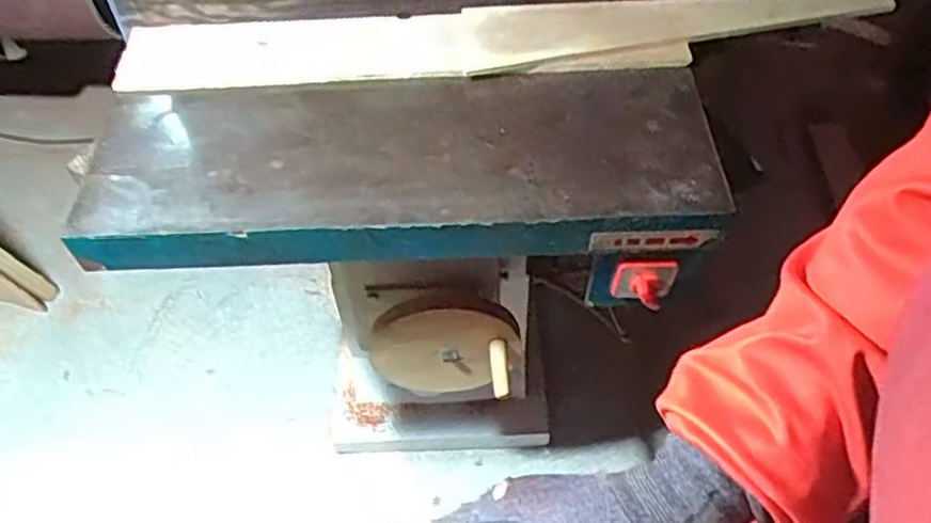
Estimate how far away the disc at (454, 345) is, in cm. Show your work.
Edges: (367, 344), (522, 344)
True size ≈ 19.9 cm
Apparent size = 522 - 367 = 155 px
Focal length ≈ 760 px
Distance = focal length × true size / apparent size = 760 × 19.9 / 155 = 97.6 cm
